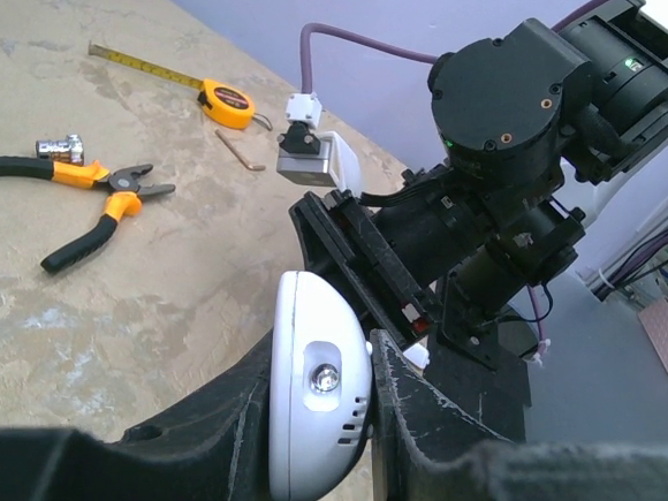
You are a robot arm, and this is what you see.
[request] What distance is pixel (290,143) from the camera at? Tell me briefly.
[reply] Measured from the camera, pixel (290,143) is 320 millimeters away.
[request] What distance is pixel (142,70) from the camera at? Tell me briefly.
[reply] Measured from the camera, pixel (142,70) is 529 millimeters away.
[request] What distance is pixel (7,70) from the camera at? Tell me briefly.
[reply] Measured from the camera, pixel (7,70) is 419 millimeters away.
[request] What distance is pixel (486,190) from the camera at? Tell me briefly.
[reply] Measured from the camera, pixel (486,190) is 264 millimeters away.
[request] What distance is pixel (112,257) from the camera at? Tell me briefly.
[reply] Measured from the camera, pixel (112,257) is 336 millimeters away.
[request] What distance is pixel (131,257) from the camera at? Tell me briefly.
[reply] Measured from the camera, pixel (131,257) is 344 millimeters away.
